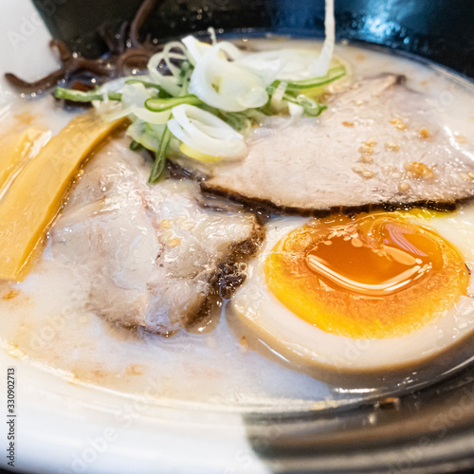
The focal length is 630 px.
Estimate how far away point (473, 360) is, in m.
0.106
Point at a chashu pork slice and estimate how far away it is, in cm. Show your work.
Position in the image: (147, 242)
Edge pixels: (67, 202), (234, 283)
Apparent size = √((234 - 67)² + (283 - 202)²) = 186 px
Real size ≈ 3.5 cm
Distance from the camera = focal length · real size / apparent size = 630 · 3.5 / 186 = 11.9 cm
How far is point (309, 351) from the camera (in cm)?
10.7
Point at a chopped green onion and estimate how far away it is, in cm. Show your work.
Position in the image: (311, 82)
Edge pixels: (267, 91), (345, 72)
Apparent size = √((345 - 267)² + (91 - 72)²) = 80 px
Real size ≈ 1.9 cm
Distance from the camera = focal length · real size / apparent size = 630 · 1.9 / 80 = 15.0 cm
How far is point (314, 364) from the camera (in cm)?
10.7
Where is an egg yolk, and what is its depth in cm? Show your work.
Position in the image: (365, 275)
Edge pixels: (264, 271), (467, 279)
Apparent size = √((467 - 264)² + (279 - 271)²) = 203 px
Real size ≈ 3.6 cm
Distance from the camera = focal length · real size / apparent size = 630 · 3.6 / 203 = 11.2 cm
